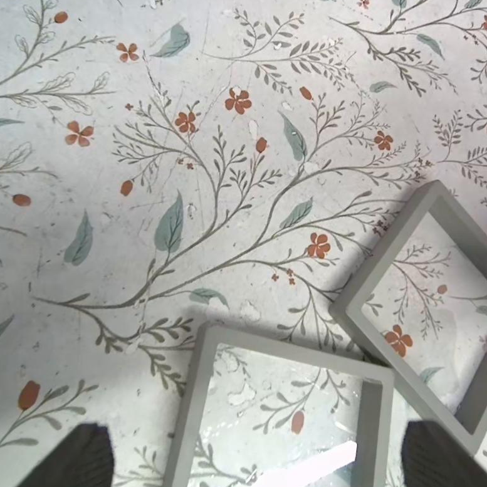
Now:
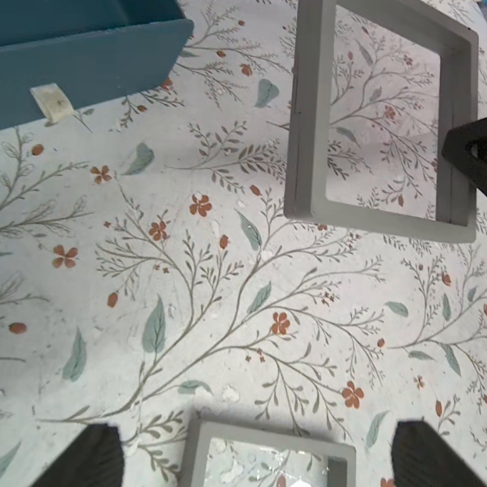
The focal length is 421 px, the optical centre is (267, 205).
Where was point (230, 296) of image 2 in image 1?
[262, 206]
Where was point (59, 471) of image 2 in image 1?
on the gripper
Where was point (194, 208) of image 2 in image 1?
[230, 103]
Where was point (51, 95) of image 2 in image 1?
out of view
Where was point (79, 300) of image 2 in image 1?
[90, 182]
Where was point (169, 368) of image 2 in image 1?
[182, 271]
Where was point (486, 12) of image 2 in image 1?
out of view
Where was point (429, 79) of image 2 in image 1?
out of view
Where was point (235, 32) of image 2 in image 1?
out of view
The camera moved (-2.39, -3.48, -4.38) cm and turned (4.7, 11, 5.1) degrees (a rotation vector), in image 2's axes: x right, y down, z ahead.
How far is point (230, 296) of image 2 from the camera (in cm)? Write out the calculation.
Same point in image 1: (262, 206)
Lens distortion: small, but non-square pixels can throw off triangulation
Estimated depth ≈ 28.3 cm
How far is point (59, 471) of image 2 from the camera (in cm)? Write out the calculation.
Same point in image 1: it moves with the camera, so can't triangulate
Estimated depth ≈ 7.5 cm
